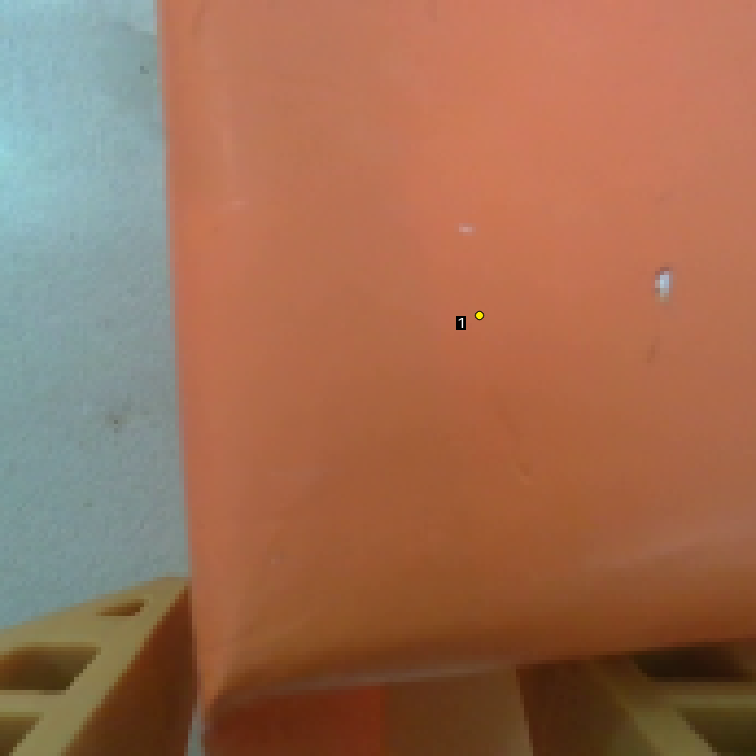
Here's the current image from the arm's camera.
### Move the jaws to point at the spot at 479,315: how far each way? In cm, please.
right 1.2, up 5.2

